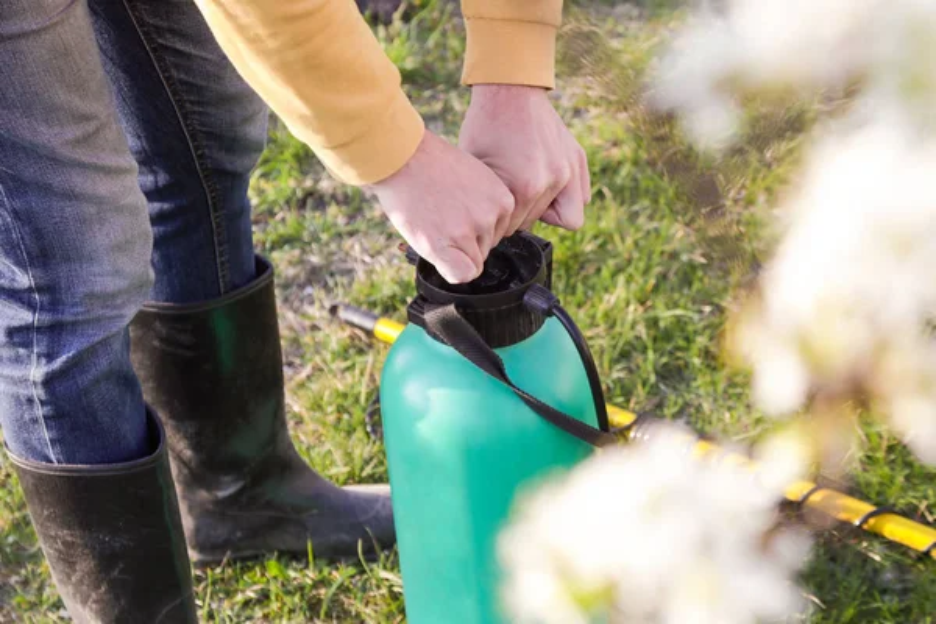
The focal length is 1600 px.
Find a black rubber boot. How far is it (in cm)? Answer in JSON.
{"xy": [244, 436], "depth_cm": 181.4}
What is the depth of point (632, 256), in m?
2.353
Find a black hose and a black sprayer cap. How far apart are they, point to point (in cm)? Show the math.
Black hose: at (574, 333), depth ~ 143.7 cm
Black sprayer cap: at (492, 290), depth ~ 144.7 cm
Difference in the image plane ~ 8.3 cm
Depth difference = 144.7 - 143.7 = 1.0 cm
Distance = sqrt(difference in the image plane**2 + depth difference**2) = sqrt(8.3**2 + 1.0**2) = 8.4 cm
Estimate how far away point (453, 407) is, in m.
1.454
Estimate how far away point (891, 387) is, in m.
1.532
